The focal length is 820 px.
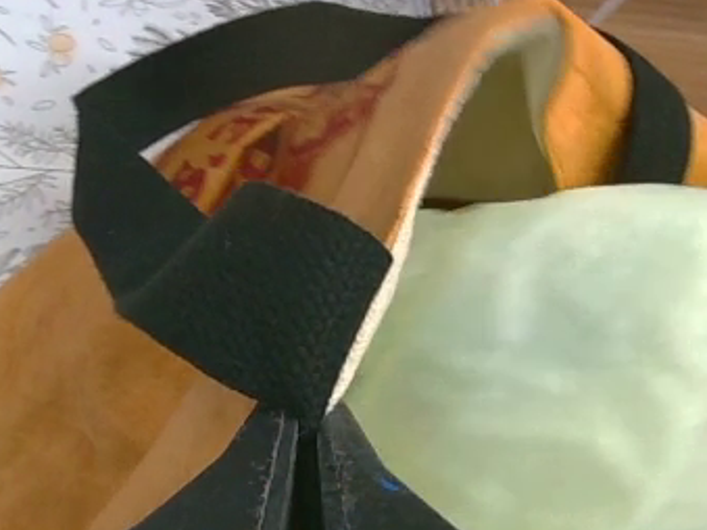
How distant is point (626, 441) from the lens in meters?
0.16

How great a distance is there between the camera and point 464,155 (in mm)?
183

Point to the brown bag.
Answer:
(63, 412)

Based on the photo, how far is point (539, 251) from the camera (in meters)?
0.17

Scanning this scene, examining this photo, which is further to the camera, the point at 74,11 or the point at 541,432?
the point at 74,11

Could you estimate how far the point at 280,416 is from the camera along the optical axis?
126 mm

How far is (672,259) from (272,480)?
0.351 ft

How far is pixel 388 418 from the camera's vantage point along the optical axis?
165 millimetres

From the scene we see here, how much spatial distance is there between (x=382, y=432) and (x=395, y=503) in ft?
0.24

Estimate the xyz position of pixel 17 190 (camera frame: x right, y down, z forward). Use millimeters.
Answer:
(-171, -38, 412)

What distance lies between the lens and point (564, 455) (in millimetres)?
159

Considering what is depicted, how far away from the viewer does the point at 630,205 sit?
0.567ft

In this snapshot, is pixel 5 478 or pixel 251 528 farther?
pixel 5 478

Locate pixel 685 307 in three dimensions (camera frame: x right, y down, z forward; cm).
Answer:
(6.6, 0.9, 16.6)

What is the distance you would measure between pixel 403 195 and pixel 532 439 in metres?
0.06

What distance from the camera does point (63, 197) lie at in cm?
41.8

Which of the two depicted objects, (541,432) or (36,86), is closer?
(541,432)

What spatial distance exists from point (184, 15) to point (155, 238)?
346 mm
